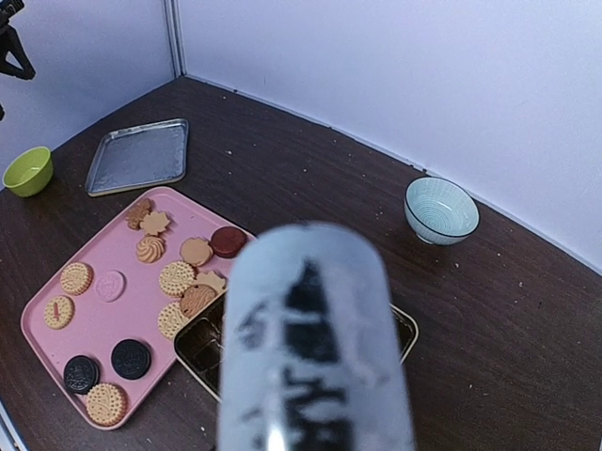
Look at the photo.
How far does the camera sit from the point at column 228, row 102?
Answer: roughly 656 millimeters
Between the point at column 497, row 327 and the point at column 504, row 427, which is nearer the lens?
Answer: the point at column 504, row 427
Distance from camera to the point at column 465, row 155 minus distance to the point at column 530, row 47: what is it?
Answer: roughly 177 millimeters
Determine the additional camera distance of the point at column 498, row 72 over the point at column 194, row 390.
Answer: roughly 95 millimeters
How far is the point at column 194, row 390 away from the point at column 504, row 427?
Answer: roughly 353 millimeters
